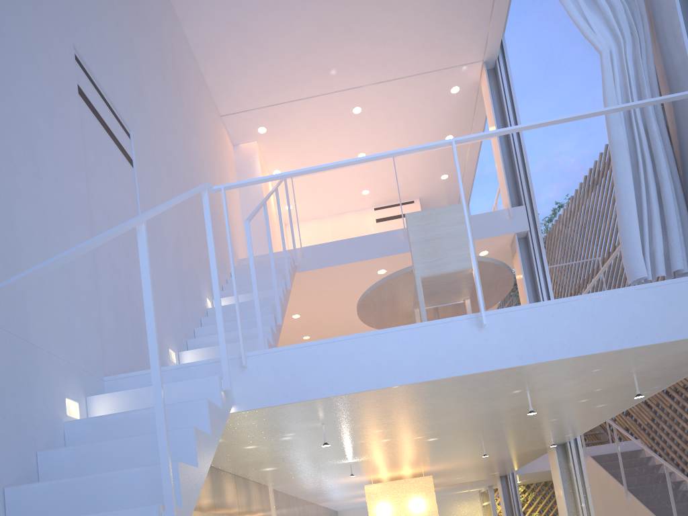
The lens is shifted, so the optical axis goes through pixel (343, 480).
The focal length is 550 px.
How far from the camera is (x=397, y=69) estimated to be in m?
3.51

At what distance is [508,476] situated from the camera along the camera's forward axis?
5089 millimetres

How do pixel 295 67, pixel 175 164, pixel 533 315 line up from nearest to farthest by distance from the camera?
pixel 533 315, pixel 175 164, pixel 295 67

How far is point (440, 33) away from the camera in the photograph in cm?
329

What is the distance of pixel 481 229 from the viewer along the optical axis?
3.43 m

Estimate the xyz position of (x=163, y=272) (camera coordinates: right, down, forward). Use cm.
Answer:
(-72, -82, 219)

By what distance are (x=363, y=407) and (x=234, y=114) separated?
10.1 ft

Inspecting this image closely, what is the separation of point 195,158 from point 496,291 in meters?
1.83

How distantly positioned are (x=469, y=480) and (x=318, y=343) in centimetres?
377

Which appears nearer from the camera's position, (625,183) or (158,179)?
(625,183)

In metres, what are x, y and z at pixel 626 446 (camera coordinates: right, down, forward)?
(2.64, -0.32, 5.17)

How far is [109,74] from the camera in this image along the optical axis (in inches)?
76.8

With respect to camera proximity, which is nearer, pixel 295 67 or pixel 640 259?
pixel 640 259

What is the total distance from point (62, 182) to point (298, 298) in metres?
2.45

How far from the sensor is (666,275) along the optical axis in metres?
1.57

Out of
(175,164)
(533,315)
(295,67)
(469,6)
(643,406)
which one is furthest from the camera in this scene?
(643,406)

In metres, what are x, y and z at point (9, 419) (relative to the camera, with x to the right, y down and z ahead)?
(-0.70, -0.13, 1.16)

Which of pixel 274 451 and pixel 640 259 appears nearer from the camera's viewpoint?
pixel 640 259

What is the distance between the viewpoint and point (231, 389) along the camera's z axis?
146cm

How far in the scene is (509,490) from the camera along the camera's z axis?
5.10m

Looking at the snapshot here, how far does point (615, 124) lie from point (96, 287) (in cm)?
159

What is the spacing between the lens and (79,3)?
180 centimetres

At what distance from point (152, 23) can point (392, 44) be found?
1.51 metres
